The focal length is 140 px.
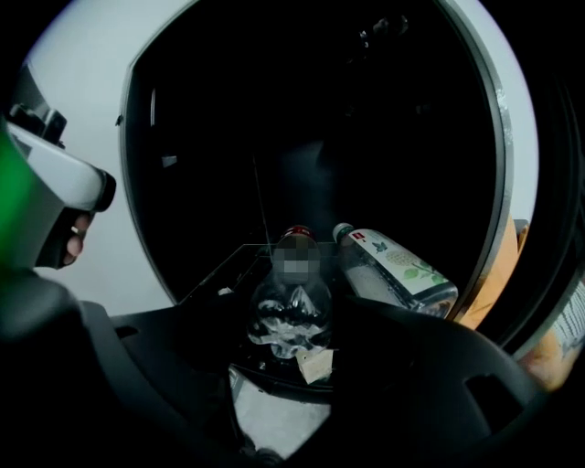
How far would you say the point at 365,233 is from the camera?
157mm

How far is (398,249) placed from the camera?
114 mm

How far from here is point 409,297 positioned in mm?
70

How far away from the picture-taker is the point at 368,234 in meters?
0.153

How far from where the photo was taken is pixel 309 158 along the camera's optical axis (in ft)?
1.059

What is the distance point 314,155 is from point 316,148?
0.019 m

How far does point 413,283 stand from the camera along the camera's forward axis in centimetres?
7.2

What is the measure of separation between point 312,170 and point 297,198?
3.26 inches

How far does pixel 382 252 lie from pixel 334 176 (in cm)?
25.6

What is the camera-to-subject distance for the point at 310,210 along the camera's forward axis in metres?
0.366

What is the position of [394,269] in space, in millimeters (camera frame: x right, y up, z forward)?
(80, -31, 92)

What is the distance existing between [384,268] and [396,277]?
0.048 ft

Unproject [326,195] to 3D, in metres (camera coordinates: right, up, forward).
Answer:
(0.088, 0.089, 0.342)

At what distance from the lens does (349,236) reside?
16.3 centimetres

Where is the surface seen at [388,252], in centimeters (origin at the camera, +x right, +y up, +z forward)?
(9.0, -2.1, 11.3)

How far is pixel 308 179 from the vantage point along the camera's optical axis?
342 millimetres
